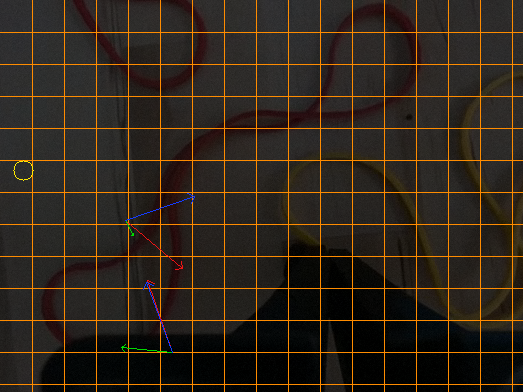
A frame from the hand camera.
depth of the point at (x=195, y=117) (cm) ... 12.1
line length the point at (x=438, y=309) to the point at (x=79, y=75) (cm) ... 14.1
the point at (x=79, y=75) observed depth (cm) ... 12.3
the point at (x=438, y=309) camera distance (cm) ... 10.9
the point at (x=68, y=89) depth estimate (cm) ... 12.4
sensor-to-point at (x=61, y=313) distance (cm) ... 12.6
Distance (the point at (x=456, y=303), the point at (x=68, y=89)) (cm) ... 14.7
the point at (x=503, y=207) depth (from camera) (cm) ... 10.9
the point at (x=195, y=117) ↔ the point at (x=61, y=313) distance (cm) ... 8.0
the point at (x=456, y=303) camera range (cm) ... 11.0
